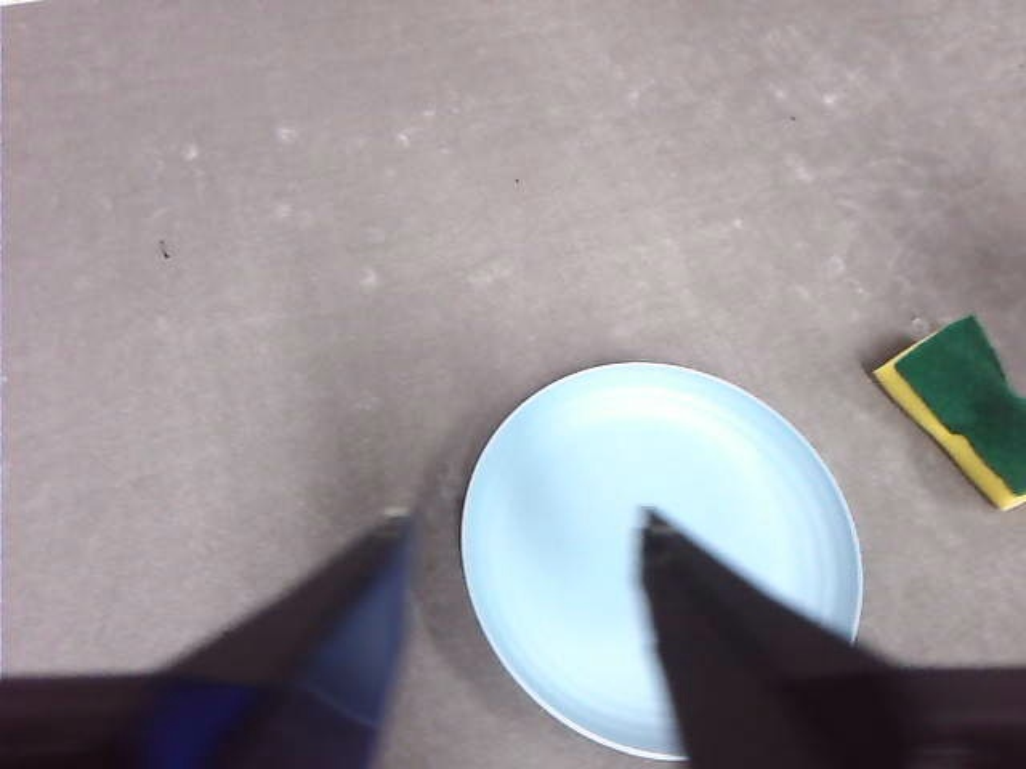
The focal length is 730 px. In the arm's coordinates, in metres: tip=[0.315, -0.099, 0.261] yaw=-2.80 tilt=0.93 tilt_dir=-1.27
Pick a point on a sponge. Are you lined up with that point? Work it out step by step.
Sponge: at (949, 383)
Going straight down, the gripper lands at: (501, 733)
Gap right in the picture ≈ 0.257 m
Gap up in the picture ≈ 0.180 m
Picture right, in the arm's axes = (cos(yaw), sin(yaw)) = (cos(-2.80), sin(-2.80)) = (-0.942, -0.335)
Picture up, in the arm's axes = (-sin(yaw), cos(yaw)) = (0.335, -0.942)
Move = gap right × picture right + gap up × picture up = 0.257 × (-0.942, -0.335) + 0.180 × (0.335, -0.942) = (-0.182, -0.256) m
Target = tip + move = (0.315, -0.099) + (-0.182, -0.256) = (0.133, -0.355) m
Length of the move = √((-0.182)² + (-0.256)²) = 0.314 m
Lined up (within 0.02 m)? 0.314 ≥ 0.02, so no
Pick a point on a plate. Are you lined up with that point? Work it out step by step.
Plate: at (614, 439)
Going straight down, the gripper lands at: (501, 733)
Gap right in the picture ≈ 0.063 m
Gap up in the picture ≈ 0.150 m
Picture right, in the arm's axes = (cos(yaw), sin(yaw)) = (cos(-2.80), sin(-2.80)) = (-0.942, -0.335)
Picture up, in the arm's axes = (-sin(yaw), cos(yaw)) = (0.335, -0.942)
Move = gap right × picture right + gap up × picture up = 0.063 × (-0.942, -0.335) + 0.150 × (0.335, -0.942) = (-0.009, -0.162) m
Target = tip + move = (0.315, -0.099) + (-0.009, -0.162) = (0.306, -0.261) m
Length of the move = √((-0.009)² + (-0.162)²) = 0.162 m
Lined up (within 0.02 m)? 0.162 ≥ 0.02, so no
